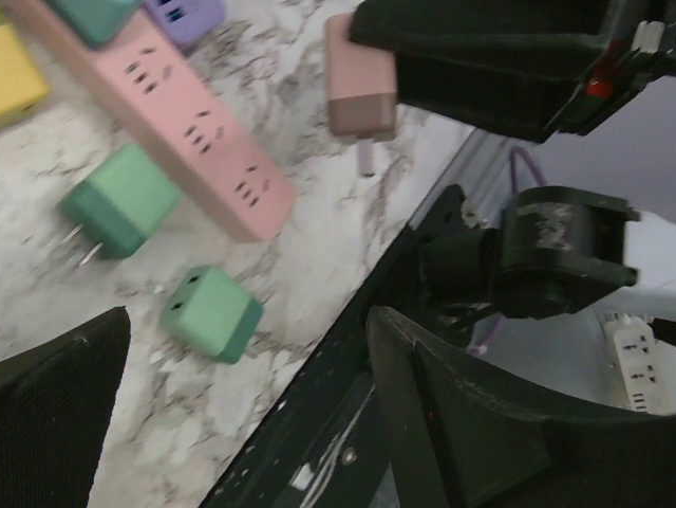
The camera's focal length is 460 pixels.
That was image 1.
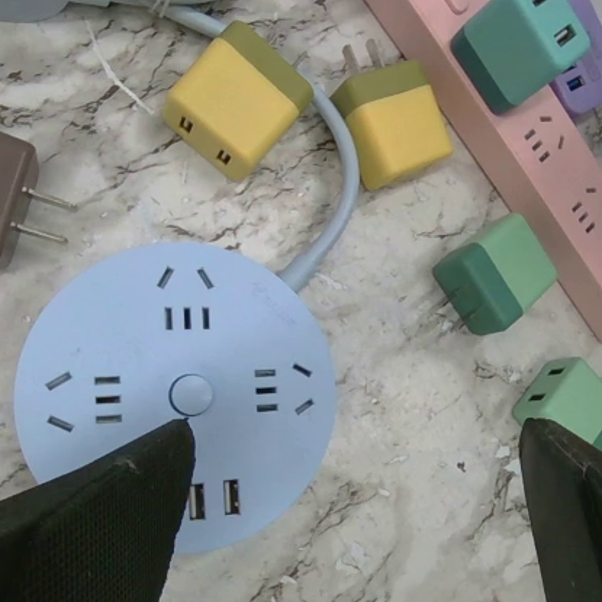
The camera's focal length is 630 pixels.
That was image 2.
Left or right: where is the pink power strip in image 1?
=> left
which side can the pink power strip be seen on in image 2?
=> right
